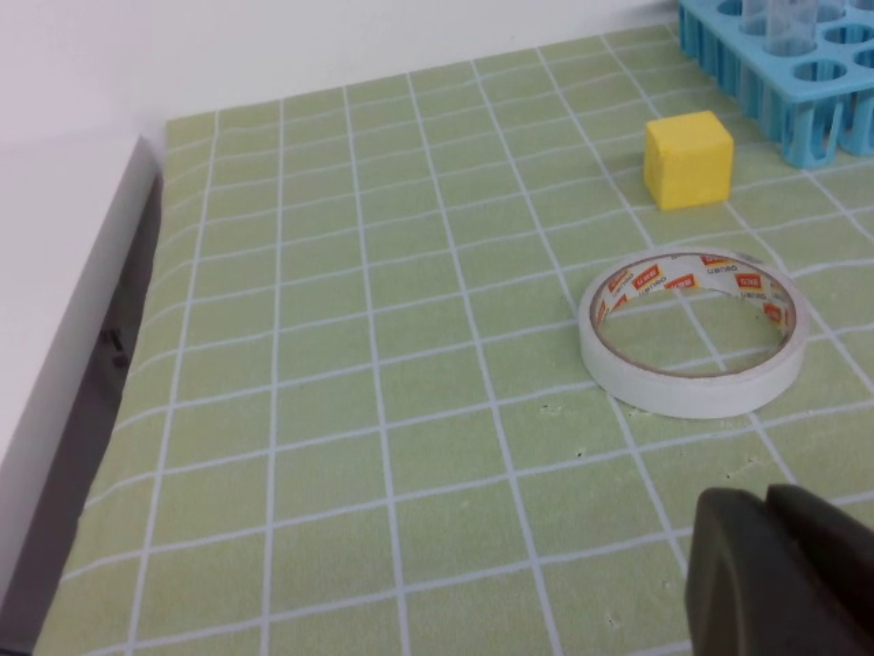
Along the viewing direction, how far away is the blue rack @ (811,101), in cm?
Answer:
Around 43.4 cm.
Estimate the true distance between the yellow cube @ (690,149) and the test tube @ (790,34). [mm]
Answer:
Estimated: 110 mm.
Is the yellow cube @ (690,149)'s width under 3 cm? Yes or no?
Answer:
no
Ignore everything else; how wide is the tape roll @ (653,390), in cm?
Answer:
The tape roll @ (653,390): about 9.1 cm.
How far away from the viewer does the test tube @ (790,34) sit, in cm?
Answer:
Estimated at 47.6 cm.
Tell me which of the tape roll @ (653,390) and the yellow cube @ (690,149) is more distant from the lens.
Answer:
Probably the yellow cube.
